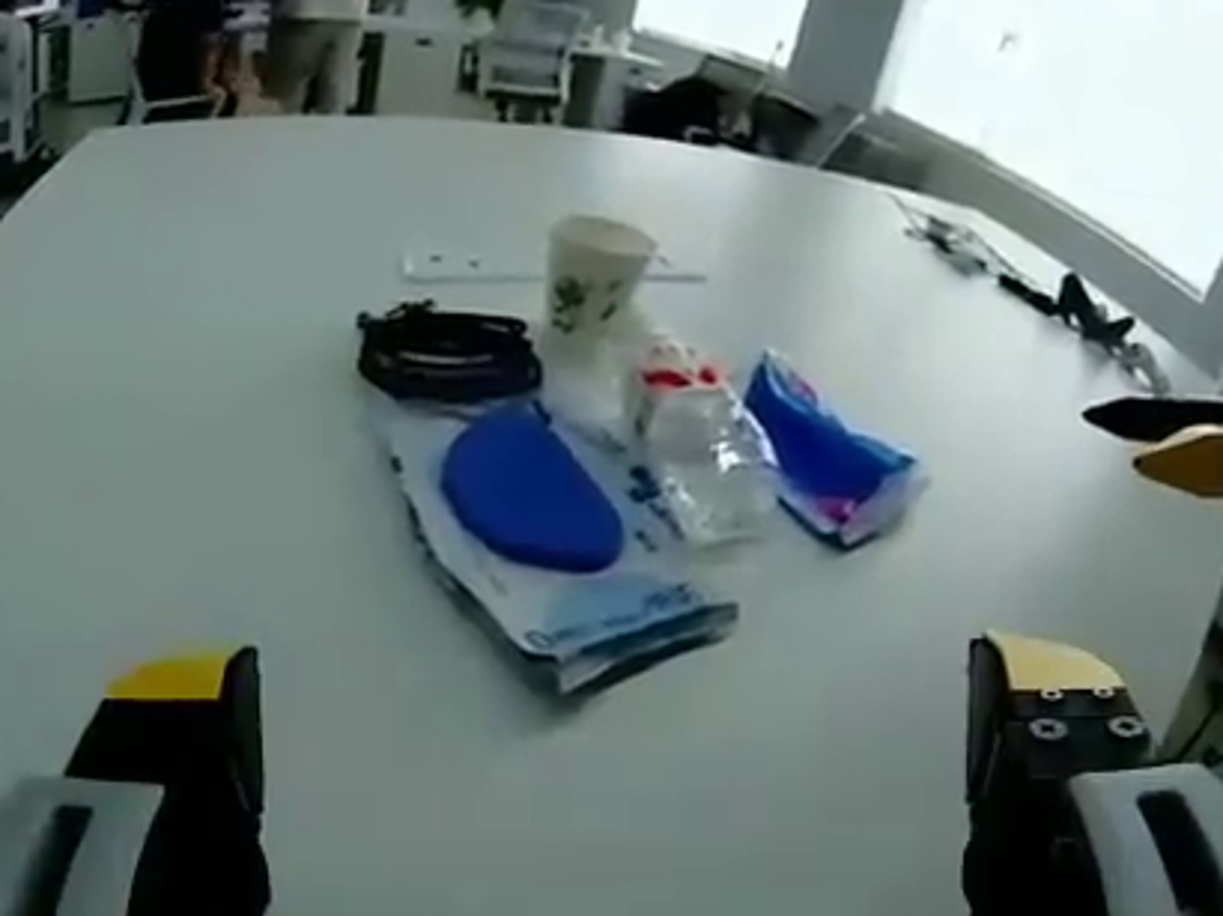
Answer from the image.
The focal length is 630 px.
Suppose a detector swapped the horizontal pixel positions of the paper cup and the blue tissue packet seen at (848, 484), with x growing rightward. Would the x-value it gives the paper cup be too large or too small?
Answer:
too large
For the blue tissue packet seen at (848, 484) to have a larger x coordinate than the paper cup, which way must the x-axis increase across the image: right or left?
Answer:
right
